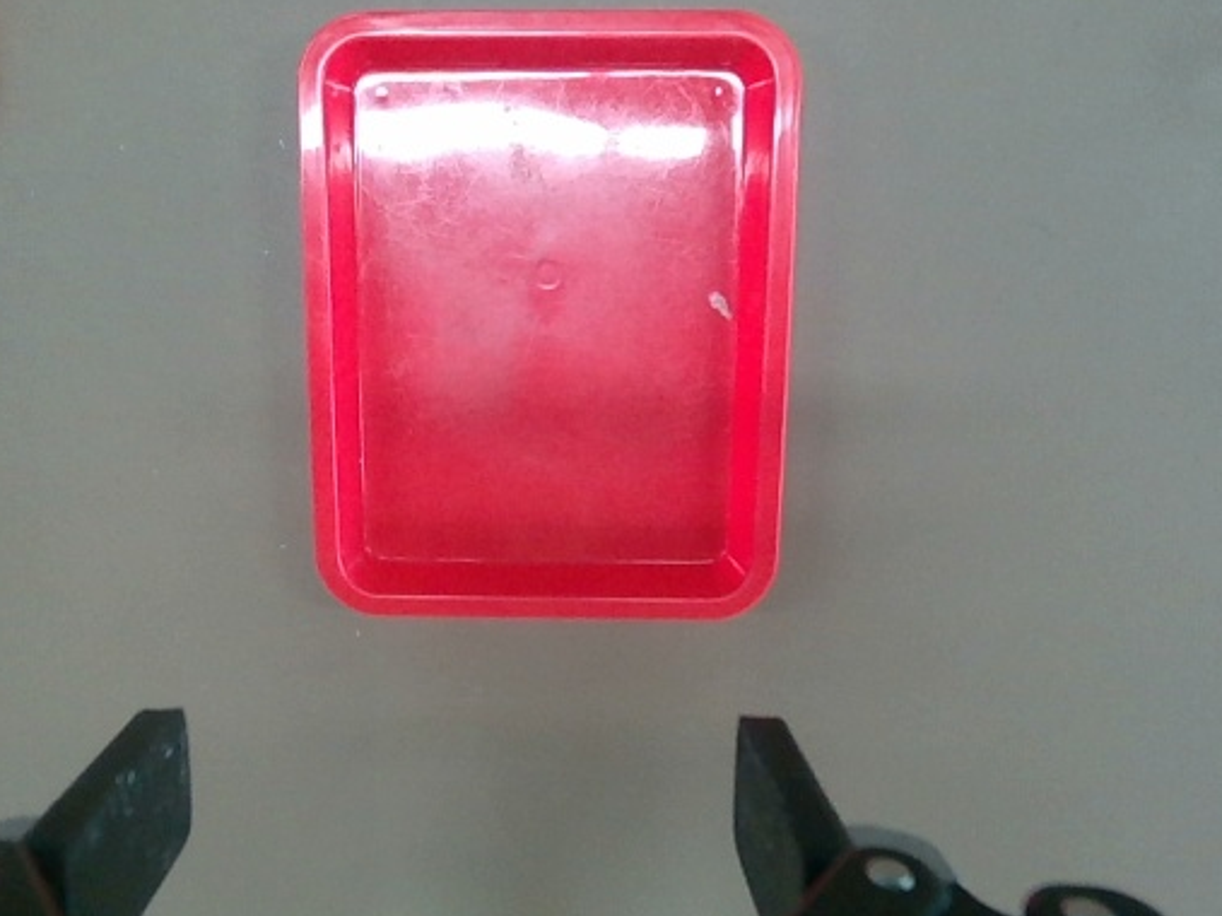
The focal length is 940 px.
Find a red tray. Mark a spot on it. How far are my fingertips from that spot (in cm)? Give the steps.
Where the fingertips would meet: at (472, 738), depth: about 16.4 cm
Red tray: at (553, 196), depth: about 52.7 cm
Forward = object depth - fingertip depth = 52.7 - 16.4 = 36.3 cm
Right of the fingertips: about 2.2 cm
Down from the fingertips: about -17.4 cm
Straight-line distance = sqrt(forward^2 + right^2 + down^2) = sqrt(36.3^2 + 2.2^2 + (-17.4)^2) = 40.3 cm
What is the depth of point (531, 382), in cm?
54.5
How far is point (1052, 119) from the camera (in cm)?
51.1
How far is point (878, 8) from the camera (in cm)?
50.4
